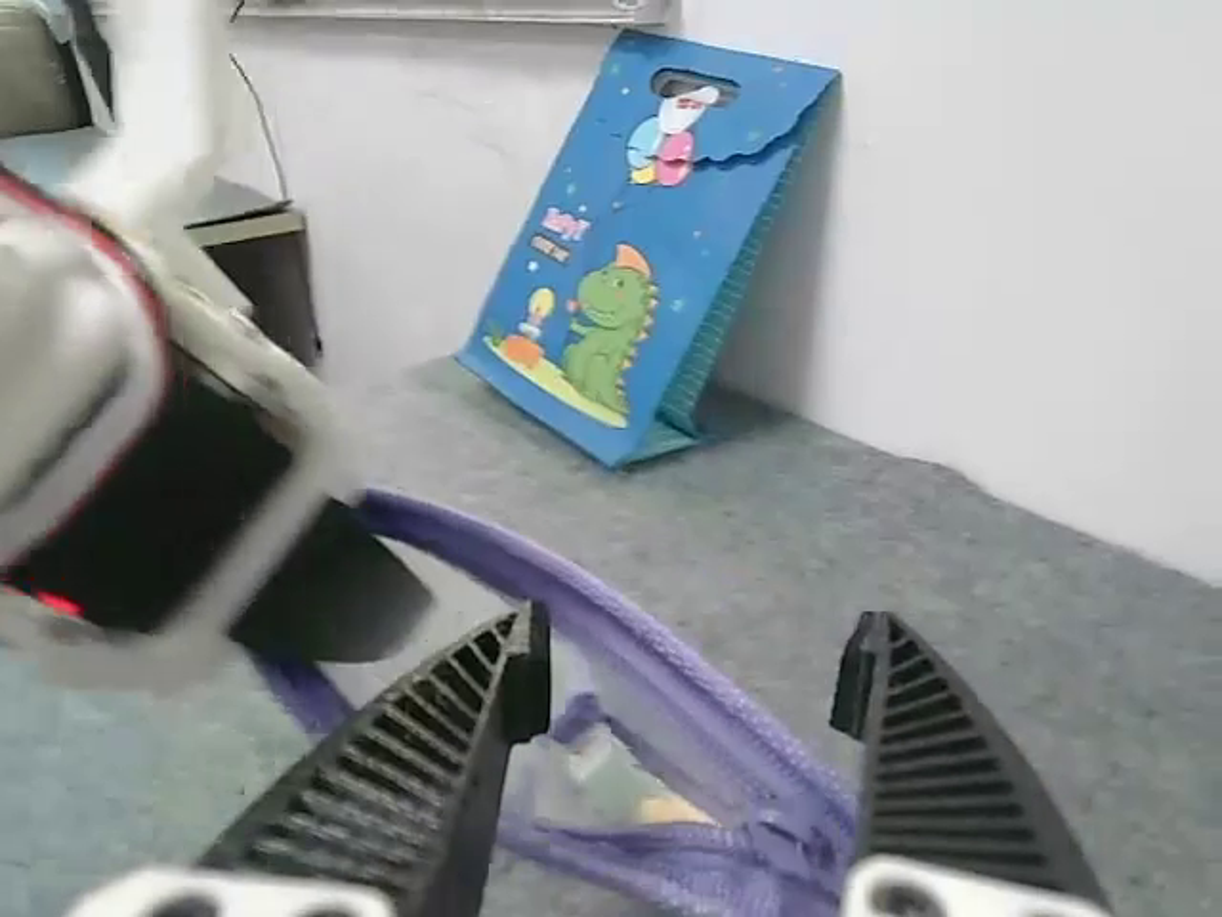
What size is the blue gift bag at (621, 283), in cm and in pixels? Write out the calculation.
True size ≈ 29.2 cm
Opposite edges: (564, 434), (711, 48)
Apparent size = √((711 - 564)² + (434 - 48)²) = 413 px
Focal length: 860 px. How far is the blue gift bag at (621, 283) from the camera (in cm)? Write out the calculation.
Depth = focal length × true size / apparent size = 860 × 29.2 / 413 = 60.8 cm
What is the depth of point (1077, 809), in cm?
31.6
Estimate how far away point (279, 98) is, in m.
1.248
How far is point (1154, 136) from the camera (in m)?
0.405
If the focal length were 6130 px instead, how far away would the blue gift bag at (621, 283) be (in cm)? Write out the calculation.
Depth = focal length × true size / apparent size = 6130 × 29.2 / 413 = 433.4 cm
